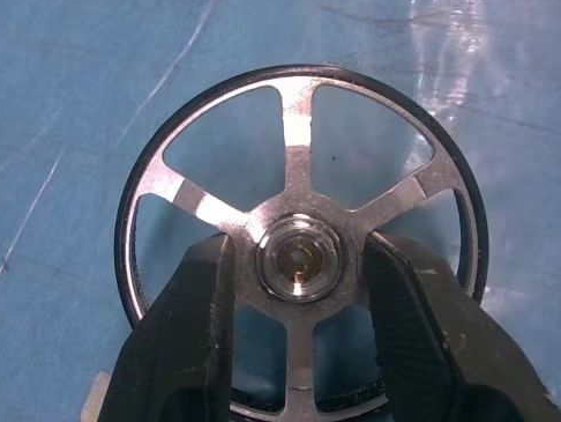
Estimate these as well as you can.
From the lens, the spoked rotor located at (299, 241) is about nine centimetres away.
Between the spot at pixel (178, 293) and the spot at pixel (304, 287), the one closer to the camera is the spot at pixel (178, 293).
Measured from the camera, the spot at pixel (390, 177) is thirteen centimetres away.
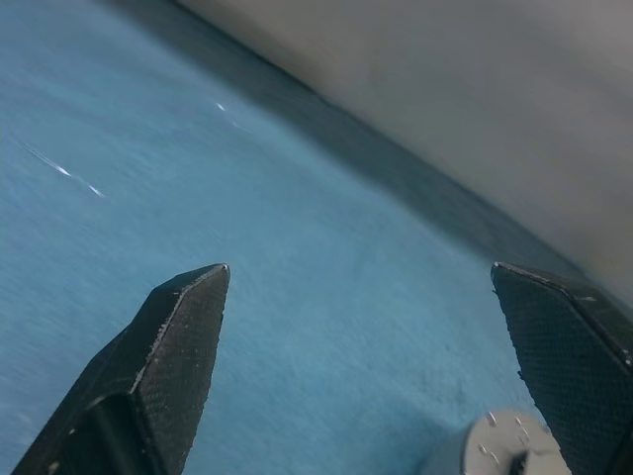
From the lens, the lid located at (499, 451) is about seventeen centimetres away.
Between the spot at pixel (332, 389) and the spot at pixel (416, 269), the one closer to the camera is the spot at pixel (332, 389).
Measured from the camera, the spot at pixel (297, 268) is twenty-four centimetres away.
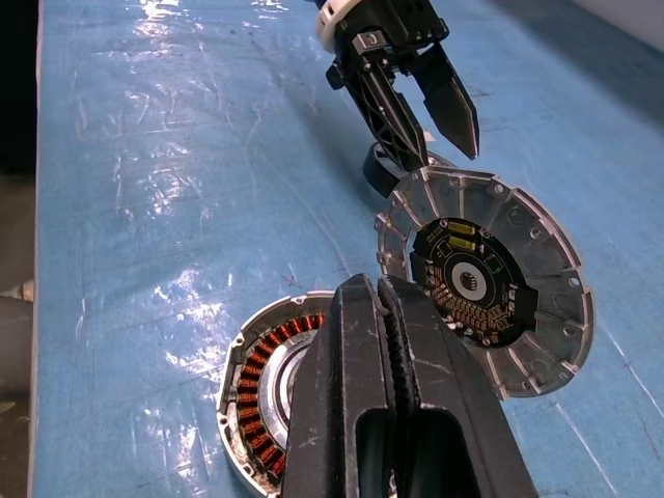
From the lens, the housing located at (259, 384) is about seventeen centimetres away.
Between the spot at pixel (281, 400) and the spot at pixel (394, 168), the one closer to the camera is the spot at pixel (281, 400).
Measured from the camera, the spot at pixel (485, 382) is seven centimetres away.
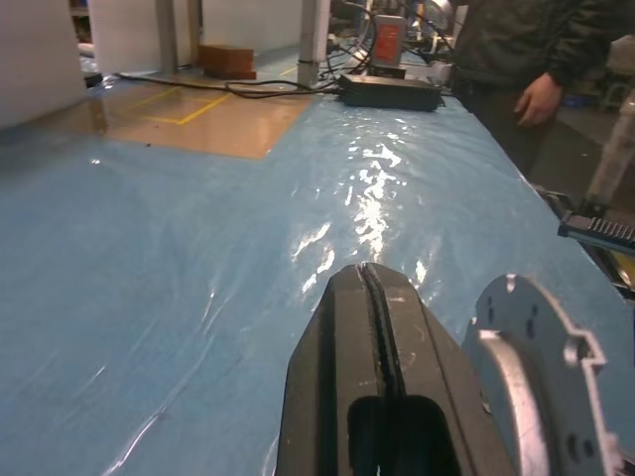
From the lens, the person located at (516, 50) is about ninety-five centimetres away.
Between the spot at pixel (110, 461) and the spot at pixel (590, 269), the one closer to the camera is the spot at pixel (110, 461).
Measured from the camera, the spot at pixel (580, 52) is eighty-six centimetres away.
